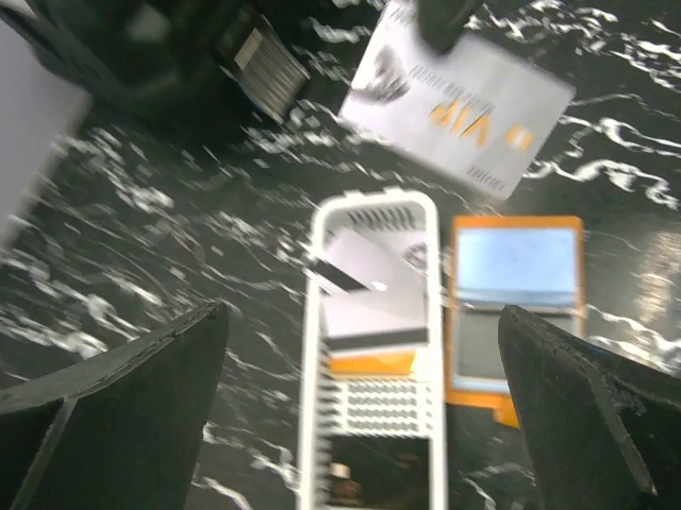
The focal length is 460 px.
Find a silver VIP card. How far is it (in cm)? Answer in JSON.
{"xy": [464, 106], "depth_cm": 19.2}
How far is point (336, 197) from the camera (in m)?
0.45
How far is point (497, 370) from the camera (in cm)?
35.6
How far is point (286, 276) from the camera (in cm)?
44.2
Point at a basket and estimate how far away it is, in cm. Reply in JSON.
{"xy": [386, 406], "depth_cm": 37.8}
